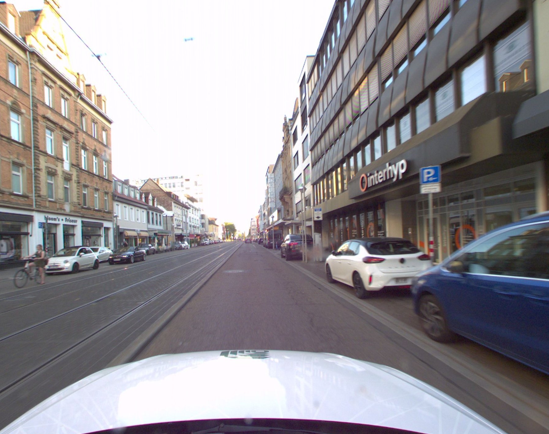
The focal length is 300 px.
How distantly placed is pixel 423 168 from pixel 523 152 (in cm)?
194

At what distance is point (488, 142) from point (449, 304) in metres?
4.64

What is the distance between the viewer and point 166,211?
6451cm

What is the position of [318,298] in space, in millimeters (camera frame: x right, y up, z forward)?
(1051, -2008, 7488)

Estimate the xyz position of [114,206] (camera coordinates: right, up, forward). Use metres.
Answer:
(-20.01, 1.32, 35.04)

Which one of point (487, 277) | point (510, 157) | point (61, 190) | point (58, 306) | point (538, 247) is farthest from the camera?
point (61, 190)

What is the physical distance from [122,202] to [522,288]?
41590 millimetres

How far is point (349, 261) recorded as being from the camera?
316 inches

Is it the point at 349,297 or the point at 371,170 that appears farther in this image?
the point at 371,170

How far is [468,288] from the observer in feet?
12.1

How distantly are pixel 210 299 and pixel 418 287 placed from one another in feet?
15.7

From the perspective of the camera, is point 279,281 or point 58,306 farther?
point 279,281

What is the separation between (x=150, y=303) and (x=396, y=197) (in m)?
12.6

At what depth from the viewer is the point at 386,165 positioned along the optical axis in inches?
425

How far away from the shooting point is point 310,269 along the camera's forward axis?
14052 millimetres

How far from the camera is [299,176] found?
38600 millimetres

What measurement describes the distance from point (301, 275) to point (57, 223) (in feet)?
74.7

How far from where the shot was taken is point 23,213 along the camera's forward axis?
65.5 ft

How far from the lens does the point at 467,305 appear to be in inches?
147

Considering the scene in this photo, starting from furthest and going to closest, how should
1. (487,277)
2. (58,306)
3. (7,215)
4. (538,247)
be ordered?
1. (7,215)
2. (58,306)
3. (487,277)
4. (538,247)

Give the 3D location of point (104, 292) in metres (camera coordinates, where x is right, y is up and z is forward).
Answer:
(-5.03, -2.19, 8.12)

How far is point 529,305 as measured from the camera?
9.67 feet

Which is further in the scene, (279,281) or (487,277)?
(279,281)
